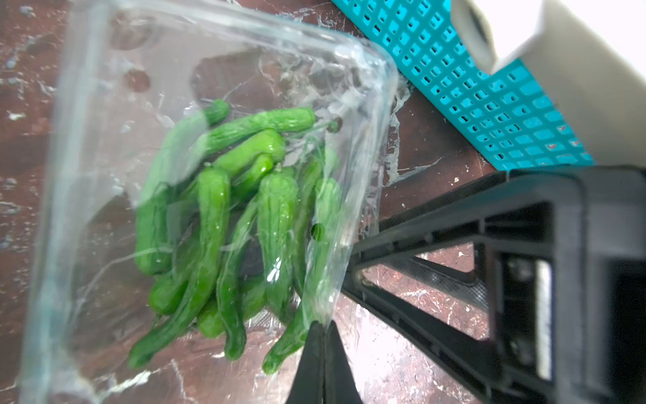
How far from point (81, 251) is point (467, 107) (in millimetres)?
273

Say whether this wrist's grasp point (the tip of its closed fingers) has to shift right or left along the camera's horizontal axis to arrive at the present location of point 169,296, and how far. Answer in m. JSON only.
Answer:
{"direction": "left", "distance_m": 0.081}

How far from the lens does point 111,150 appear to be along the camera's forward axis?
0.147m

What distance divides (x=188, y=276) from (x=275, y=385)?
9.2 cm

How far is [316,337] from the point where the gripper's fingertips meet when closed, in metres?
0.015

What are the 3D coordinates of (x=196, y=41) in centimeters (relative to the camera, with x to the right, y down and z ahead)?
(-9.2, -10.9, 16.6)

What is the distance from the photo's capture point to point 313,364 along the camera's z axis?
0.069 meters

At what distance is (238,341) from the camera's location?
122mm

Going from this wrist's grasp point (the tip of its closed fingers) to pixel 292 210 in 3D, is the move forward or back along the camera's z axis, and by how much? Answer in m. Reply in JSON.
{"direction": "forward", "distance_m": 0.018}

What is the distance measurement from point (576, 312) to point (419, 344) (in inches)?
1.74

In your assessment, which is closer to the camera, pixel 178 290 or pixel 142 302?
pixel 178 290

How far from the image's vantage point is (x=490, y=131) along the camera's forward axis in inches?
6.67

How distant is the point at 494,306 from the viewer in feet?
0.218

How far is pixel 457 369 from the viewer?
72mm

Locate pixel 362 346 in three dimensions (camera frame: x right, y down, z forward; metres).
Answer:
(0.030, 0.099, 0.165)

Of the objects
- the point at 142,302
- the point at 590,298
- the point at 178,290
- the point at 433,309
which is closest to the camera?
the point at 590,298

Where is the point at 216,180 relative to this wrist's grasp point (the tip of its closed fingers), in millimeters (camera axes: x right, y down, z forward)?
(-55, -60, 22)

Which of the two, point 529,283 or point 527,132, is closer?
point 529,283

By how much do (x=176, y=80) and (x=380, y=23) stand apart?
15.4 centimetres

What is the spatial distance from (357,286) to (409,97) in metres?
0.168

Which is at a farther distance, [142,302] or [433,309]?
[433,309]

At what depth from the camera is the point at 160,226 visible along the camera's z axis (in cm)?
12.6

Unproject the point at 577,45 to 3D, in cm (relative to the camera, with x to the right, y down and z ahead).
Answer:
(7.2, -4.1, 6.3)

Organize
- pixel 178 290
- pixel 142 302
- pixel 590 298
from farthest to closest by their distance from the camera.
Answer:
pixel 142 302 > pixel 178 290 > pixel 590 298

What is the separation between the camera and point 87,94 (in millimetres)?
148

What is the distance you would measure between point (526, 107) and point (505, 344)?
13.6 centimetres

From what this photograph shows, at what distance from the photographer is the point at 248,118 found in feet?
0.456
